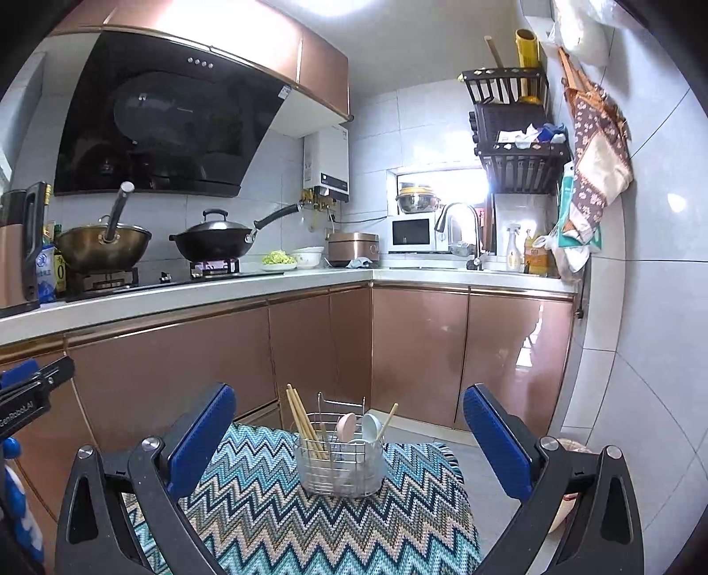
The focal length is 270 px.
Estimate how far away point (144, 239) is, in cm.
58.7
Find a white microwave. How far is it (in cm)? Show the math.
Pixel: (411, 232)
Endpoints: (418, 213), (418, 252)
Apparent size = 252 - 213 = 39 px
Physical size ≈ 24.3 cm
Distance from the camera = focal length · physical size / apparent size = 270 · 24.3 / 39 = 168.2 cm
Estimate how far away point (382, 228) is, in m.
1.758
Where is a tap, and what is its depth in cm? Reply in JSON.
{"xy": [441, 220], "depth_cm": 128.2}
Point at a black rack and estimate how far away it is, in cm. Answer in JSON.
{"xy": [514, 170], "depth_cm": 93.2}
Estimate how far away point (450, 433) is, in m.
1.121
